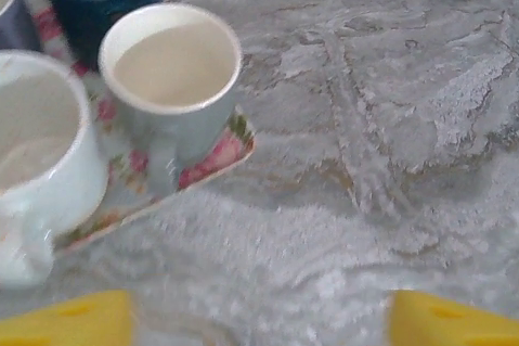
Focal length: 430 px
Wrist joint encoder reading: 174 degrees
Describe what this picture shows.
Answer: Some mugs stand on a flower-patterned tray at the left of a grey, veined surface, with two yellow gripper tips at the bottom edge.
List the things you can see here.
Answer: Mugs, a floral tray, a grey stone-like surface and two yellow gripper fingertips.
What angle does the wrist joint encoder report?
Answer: The wrist joint encoder reports 174 degrees.
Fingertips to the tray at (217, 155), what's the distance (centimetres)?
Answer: The distance separating the tray at (217, 155) from the fingertips is 25 cm.
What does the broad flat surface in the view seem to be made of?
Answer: It looks like stone with natural veins, or something made to look like it.
